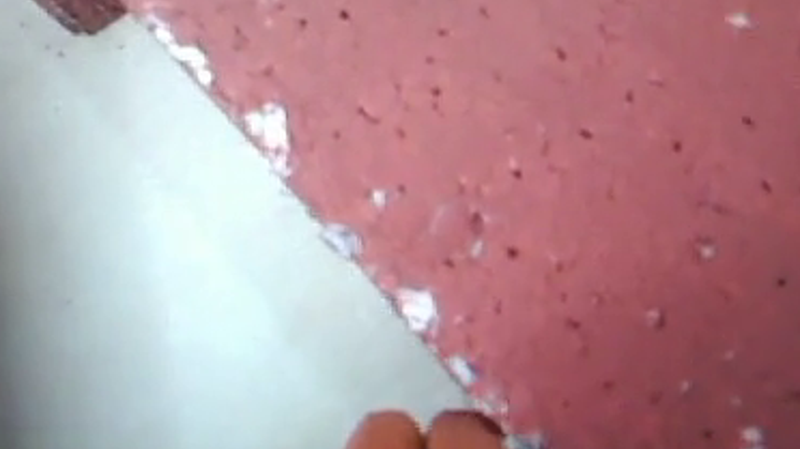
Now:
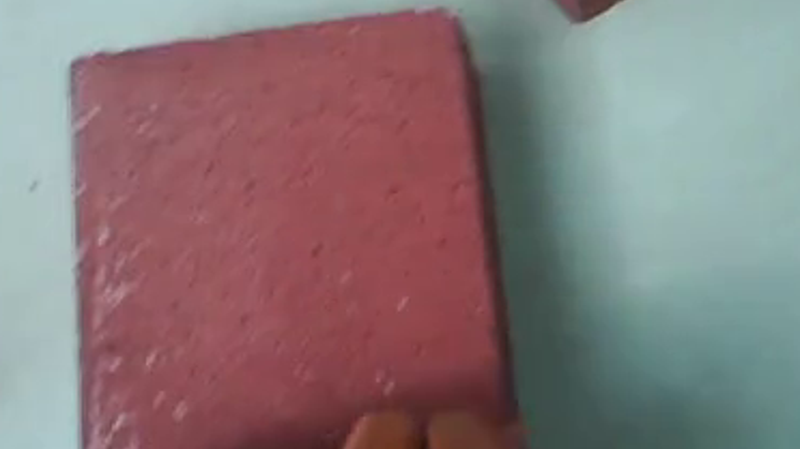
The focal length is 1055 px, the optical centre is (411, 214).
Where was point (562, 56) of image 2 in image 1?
[62, 105]
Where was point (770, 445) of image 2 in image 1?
out of view
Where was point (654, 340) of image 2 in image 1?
out of view
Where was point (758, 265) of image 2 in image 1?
out of view
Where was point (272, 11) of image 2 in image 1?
out of view
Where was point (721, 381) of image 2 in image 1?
out of view
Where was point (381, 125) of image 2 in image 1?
out of view
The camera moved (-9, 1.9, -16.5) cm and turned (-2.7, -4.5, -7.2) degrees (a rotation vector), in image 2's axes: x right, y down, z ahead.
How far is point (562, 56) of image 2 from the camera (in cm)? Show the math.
Match in image 1: (62, 105)
Lens distortion: small
With the camera's turn undone = (62, 105) rotated by (2.7, 4.5, 7.2) degrees = (169, 20)
Disparity in x = 169 - 562 = -393 px
Pixels from centre = 169 - 411 = -242 px
Depth = (focal length * move right - pixels from centre * move ahead) / disparity = (1055 * (-9) - (-242) * (-16.5)) / (-393) = (-9495 - 3993) / (-393) = -13488 / (-393) = 34.3 cm
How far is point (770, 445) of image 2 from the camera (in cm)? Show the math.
Match in image 1: out of view, so can't triangulate
Estimated depth ≈ 30.9 cm
